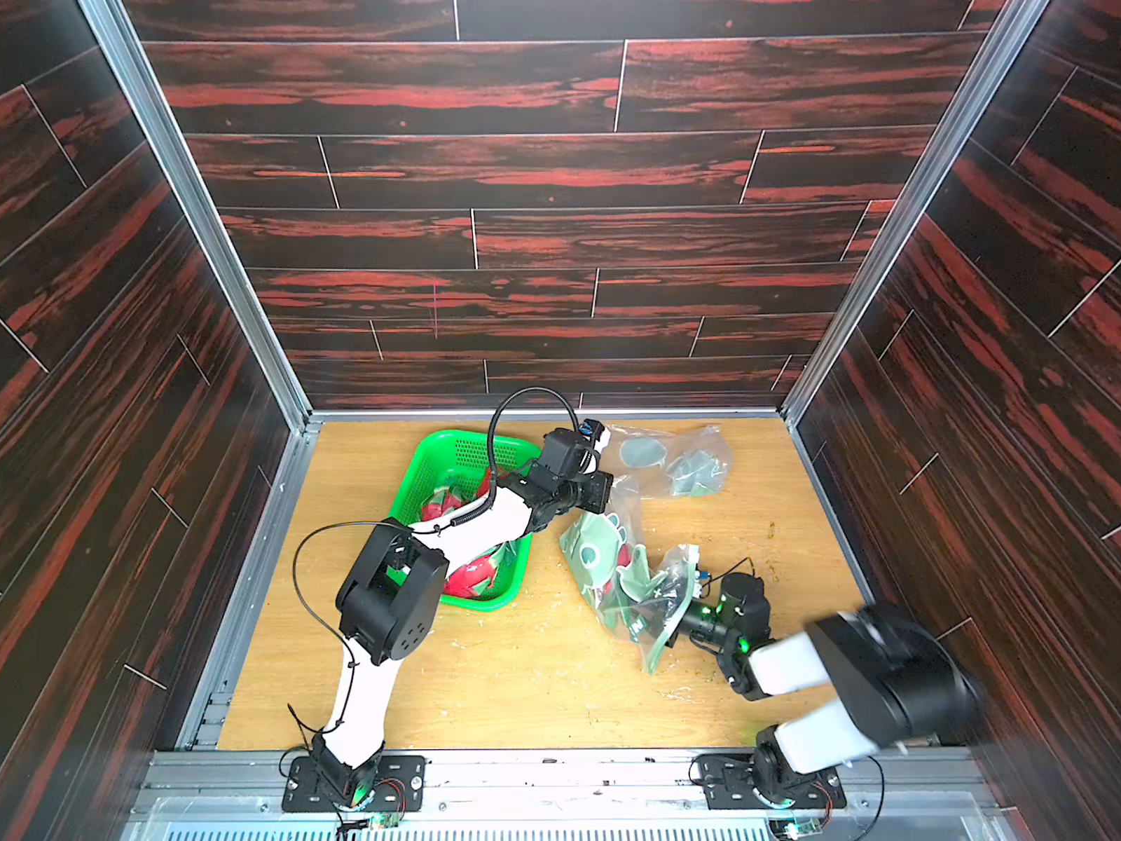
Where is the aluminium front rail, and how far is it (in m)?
(540, 795), 0.749 m
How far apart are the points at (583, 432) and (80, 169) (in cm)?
74.8
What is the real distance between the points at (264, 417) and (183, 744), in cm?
62.4
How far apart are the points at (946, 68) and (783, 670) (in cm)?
87.0
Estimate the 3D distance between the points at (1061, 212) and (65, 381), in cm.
123.3
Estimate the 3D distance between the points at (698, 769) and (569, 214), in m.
0.908
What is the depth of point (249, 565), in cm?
103.3
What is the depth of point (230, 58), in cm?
71.8
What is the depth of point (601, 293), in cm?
99.7
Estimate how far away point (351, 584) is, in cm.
55.2
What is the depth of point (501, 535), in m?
0.692
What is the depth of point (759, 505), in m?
1.072
